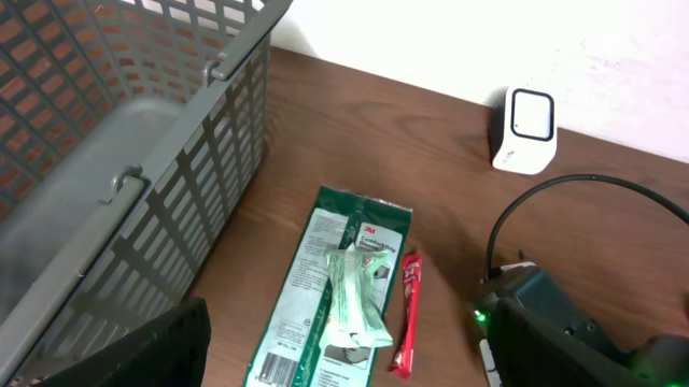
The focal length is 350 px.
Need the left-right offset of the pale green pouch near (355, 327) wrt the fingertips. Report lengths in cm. Should be 1.1 centimetres to the right.
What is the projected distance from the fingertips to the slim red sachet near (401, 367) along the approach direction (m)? Looks like 0.201 metres.
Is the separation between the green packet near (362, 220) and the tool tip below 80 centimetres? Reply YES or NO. YES
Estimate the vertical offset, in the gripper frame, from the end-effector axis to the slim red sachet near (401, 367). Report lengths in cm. Shift 28.3 centimetres down.
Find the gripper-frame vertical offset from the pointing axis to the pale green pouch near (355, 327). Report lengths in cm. It's 23.4 centimetres down in the gripper's frame.
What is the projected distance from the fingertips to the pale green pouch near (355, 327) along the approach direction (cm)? 21.4 centimetres more.
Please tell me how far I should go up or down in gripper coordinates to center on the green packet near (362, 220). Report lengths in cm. Go 18.0 centimetres down.
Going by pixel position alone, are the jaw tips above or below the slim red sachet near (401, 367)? In the picture, the jaw tips are above the slim red sachet near (401, 367).
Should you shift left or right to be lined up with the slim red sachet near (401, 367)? My answer: right.
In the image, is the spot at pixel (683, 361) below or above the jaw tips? The spot at pixel (683, 361) appears below the jaw tips in the image.
